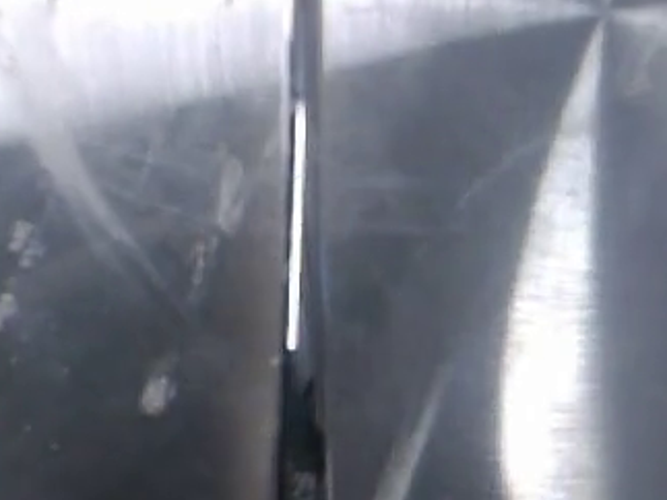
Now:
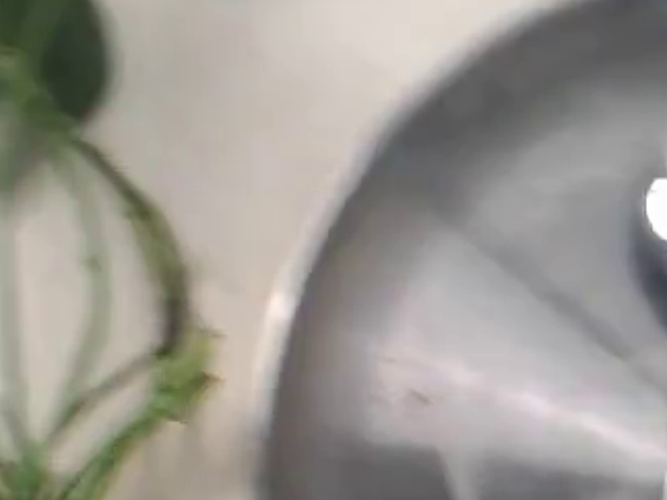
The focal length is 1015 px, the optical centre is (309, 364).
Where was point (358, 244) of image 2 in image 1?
out of view
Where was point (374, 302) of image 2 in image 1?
out of view
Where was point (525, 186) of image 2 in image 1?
out of view
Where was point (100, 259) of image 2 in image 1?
out of view
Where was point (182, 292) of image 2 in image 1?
out of view
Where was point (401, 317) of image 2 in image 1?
out of view
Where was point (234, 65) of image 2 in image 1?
out of view
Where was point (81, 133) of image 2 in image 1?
out of view
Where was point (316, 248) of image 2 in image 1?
out of view
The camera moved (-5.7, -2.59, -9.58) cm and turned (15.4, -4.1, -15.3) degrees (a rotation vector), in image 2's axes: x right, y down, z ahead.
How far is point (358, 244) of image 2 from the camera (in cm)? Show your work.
Match in image 1: out of view, so can't triangulate
Estimated depth: about 24.0 cm
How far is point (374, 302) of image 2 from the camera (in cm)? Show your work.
Match in image 1: out of view, so can't triangulate
Estimated depth: about 24.3 cm
